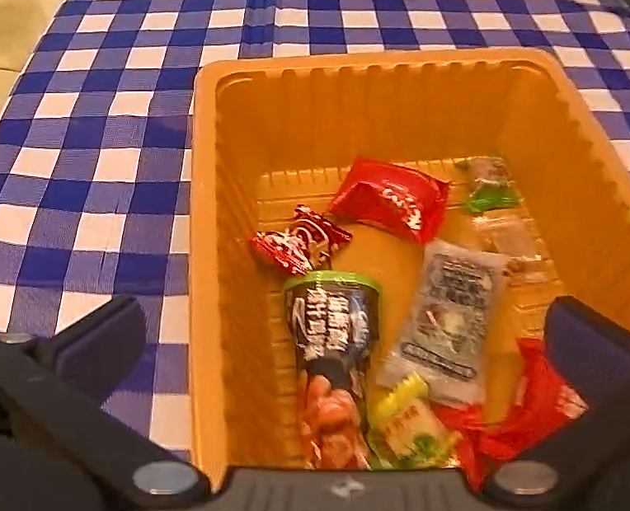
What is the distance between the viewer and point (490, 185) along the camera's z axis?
351 mm

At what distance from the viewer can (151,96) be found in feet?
1.340

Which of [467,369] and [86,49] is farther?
[86,49]

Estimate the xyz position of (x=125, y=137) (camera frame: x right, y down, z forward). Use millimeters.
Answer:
(-124, -74, 385)

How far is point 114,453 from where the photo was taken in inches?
2.71

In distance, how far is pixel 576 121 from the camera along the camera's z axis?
0.313 metres

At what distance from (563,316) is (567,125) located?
235mm

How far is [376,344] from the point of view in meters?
0.293

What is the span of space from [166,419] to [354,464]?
3.55 inches

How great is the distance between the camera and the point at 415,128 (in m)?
0.363

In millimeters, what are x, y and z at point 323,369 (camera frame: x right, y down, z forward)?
(3, 50, 268)

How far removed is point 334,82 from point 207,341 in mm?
178

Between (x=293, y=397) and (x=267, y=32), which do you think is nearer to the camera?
(x=293, y=397)

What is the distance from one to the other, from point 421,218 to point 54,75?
0.295m

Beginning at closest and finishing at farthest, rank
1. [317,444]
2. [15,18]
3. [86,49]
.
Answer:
[317,444] < [86,49] < [15,18]

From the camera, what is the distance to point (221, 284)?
24.7 centimetres

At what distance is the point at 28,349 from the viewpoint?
0.314ft

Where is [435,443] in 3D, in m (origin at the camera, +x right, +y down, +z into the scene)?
(0.049, 0.079, 0.245)

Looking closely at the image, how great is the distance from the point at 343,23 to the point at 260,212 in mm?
209

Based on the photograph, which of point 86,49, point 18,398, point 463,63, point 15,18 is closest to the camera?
point 18,398

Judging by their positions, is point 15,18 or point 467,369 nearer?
point 467,369

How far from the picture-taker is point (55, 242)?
1.090ft

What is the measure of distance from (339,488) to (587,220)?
0.920 feet
